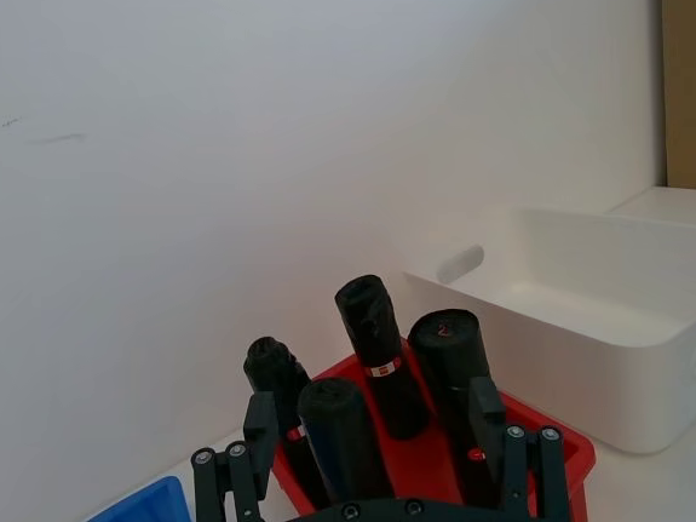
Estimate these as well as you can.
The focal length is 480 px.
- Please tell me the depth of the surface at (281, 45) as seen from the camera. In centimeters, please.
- 48.4 cm.
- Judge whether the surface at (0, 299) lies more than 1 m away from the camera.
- No.
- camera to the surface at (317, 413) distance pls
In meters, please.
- 0.278 m.
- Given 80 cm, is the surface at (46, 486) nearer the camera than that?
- Yes.
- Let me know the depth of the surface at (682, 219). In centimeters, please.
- 68.9 cm.
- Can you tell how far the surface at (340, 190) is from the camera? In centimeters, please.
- 55.2 cm.
